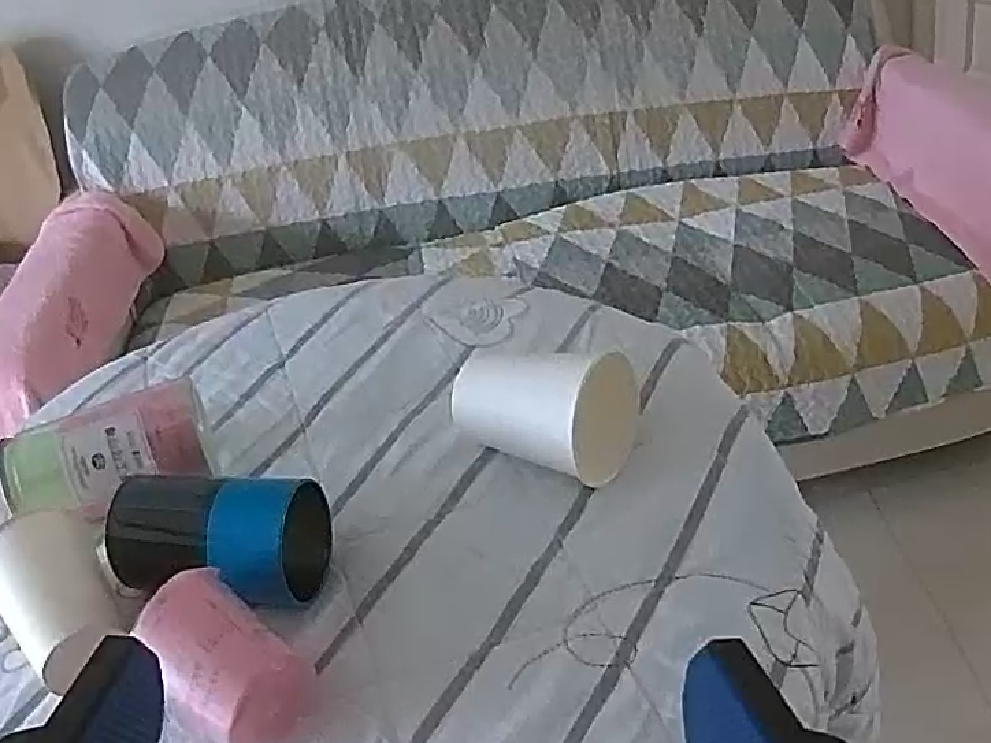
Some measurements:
Does a tool sliding straight from the pink cup located at column 223, row 675 to the lone white cup located at column 545, row 412 move toward the image's left edge?
A) no
B) yes
Answer:
A) no
Which way would a fan aimed from the lone white cup located at column 545, row 412 at the pink cup located at column 223, row 675 push the air, right or left as seen by the camera?
A) right
B) left
Answer:
B) left
